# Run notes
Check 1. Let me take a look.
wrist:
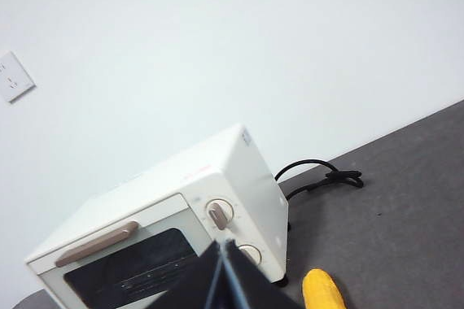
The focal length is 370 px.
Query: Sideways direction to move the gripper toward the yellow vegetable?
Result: right
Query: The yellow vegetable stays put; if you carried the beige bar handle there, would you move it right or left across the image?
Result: right
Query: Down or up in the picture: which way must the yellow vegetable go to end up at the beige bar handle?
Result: up
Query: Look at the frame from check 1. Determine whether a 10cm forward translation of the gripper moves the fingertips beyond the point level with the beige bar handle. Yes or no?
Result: no
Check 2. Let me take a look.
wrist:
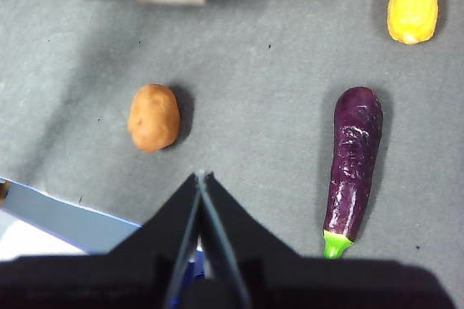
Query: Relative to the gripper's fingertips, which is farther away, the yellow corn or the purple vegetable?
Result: the yellow corn
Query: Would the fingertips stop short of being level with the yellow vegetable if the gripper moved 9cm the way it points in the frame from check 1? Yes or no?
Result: yes
